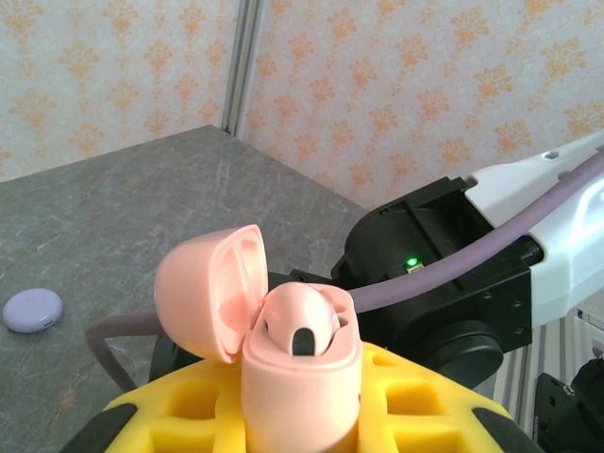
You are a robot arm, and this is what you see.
Prompt: So how far away from us is the surface at (407,386) in this picture? Use cm.
Response: ~6.9 centimetres.

Prompt: distance from camera to the lid near (204,293)? Use cm.
Response: ~5.5 centimetres.

Prompt: Give me the range from the camera to the surface at (156,47). Use cm.
Response: ~63.8 centimetres.

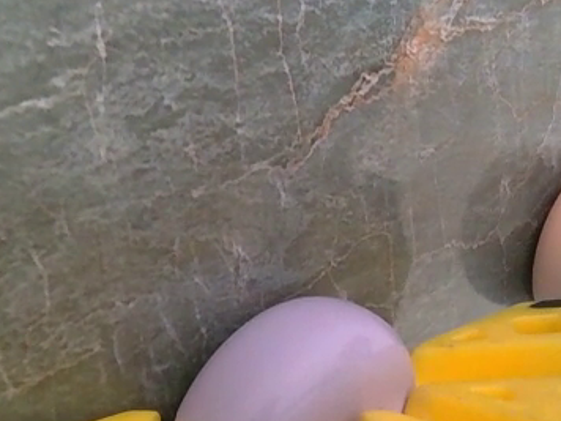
Prompt: So how far away from us is the surface at (528,5) in this picture? Use cm.
Response: ~13.6 centimetres.

Prompt: distance from camera to the lilac case near (282,366)? Use cm.
Response: ~8.7 centimetres.

Prompt: Give me the range from the camera to the surface at (385,46). Use cm.
Response: ~10.7 centimetres.

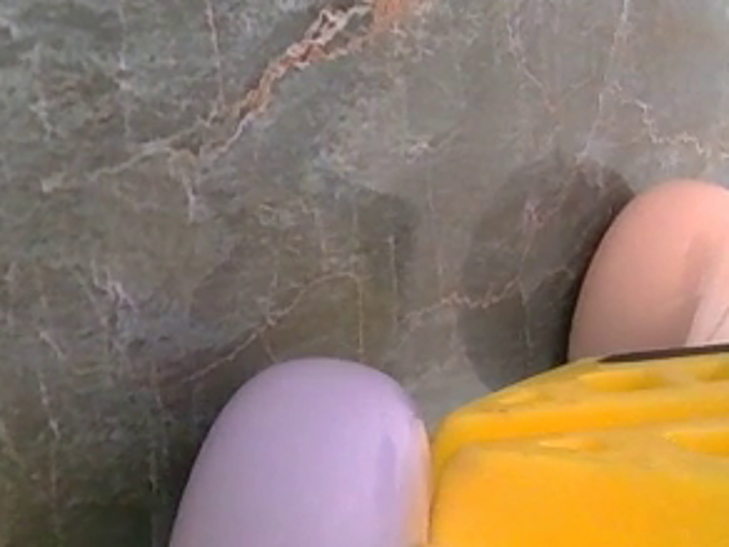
Prompt: So how far away from us is the surface at (16,470) in this picture? Use cm.
Response: ~8.5 centimetres.

Prompt: distance from camera to the surface at (73,530)? Use cm.
Response: ~9.3 centimetres.

Prompt: Give me the range from the camera to the surface at (652,206). Use cm.
Response: ~17.2 centimetres.

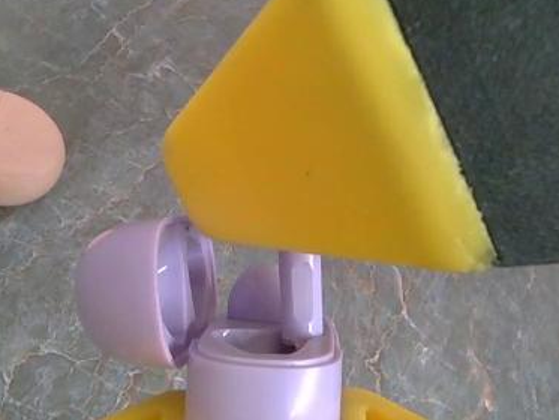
Prompt: So how far away from us is the surface at (188,75) in this picture? Use cm.
Response: ~33.4 centimetres.

Prompt: distance from camera to the surface at (526,317)? Use cm.
Response: ~39.8 centimetres.

Prompt: Give me the range from the camera to the surface at (23,213). Use cm.
Response: ~22.6 centimetres.

